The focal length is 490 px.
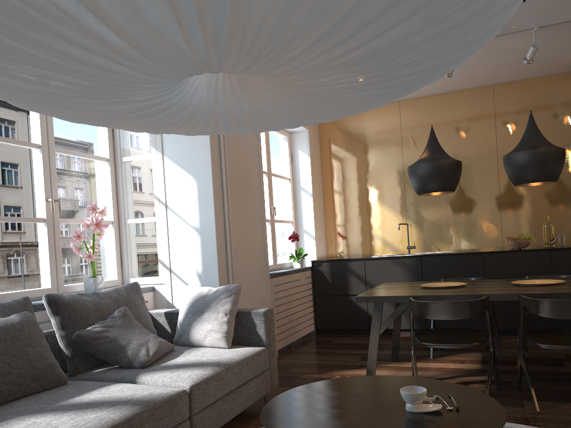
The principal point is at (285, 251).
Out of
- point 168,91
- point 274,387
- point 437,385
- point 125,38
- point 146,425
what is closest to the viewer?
point 125,38

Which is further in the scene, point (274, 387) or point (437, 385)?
point (274, 387)

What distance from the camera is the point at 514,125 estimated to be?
5.63m

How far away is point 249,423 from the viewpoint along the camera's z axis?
3032 mm

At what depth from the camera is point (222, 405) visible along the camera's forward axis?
2.71m

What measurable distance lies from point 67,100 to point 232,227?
2902 millimetres

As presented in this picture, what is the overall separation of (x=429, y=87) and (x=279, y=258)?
1402 cm

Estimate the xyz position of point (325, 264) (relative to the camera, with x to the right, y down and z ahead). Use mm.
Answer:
(469, 164, 5803)

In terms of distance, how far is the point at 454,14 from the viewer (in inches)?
37.5

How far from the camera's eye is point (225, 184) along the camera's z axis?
400cm

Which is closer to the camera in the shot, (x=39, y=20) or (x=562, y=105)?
(x=39, y=20)

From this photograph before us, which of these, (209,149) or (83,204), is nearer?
(209,149)

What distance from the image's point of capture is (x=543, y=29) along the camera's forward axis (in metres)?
4.22

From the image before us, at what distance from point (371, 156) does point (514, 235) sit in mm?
1935

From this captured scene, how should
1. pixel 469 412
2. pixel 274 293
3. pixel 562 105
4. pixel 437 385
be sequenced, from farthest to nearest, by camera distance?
1. pixel 562 105
2. pixel 274 293
3. pixel 437 385
4. pixel 469 412

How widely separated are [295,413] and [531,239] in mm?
4280

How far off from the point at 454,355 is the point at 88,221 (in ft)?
10.8

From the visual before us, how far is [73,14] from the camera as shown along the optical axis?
80 cm

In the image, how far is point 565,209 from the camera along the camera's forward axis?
5463 mm

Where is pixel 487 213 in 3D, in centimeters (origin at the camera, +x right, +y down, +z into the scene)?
(236, -44, 577)

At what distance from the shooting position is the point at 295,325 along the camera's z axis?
532 centimetres

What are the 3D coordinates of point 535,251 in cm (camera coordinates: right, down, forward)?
(252, 0, 498)

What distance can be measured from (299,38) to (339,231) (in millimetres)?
5581
